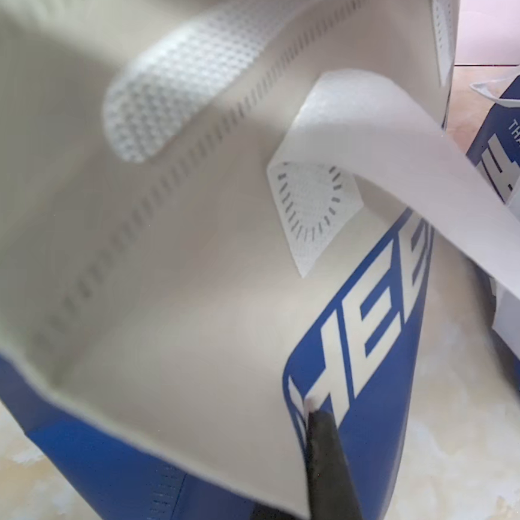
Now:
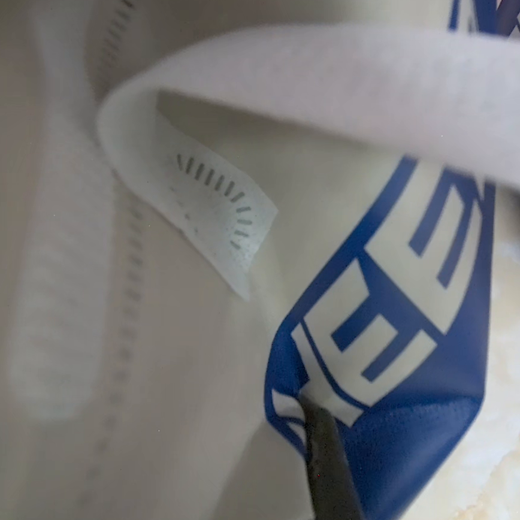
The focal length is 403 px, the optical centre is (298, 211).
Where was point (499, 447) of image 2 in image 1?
[480, 511]
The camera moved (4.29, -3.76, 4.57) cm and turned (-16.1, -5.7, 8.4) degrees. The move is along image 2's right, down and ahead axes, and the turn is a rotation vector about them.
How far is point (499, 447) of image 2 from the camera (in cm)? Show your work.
Same point in image 1: (480, 511)
Lens distortion: small, but non-square pixels can throw off triangulation
Depth: about 20.3 cm
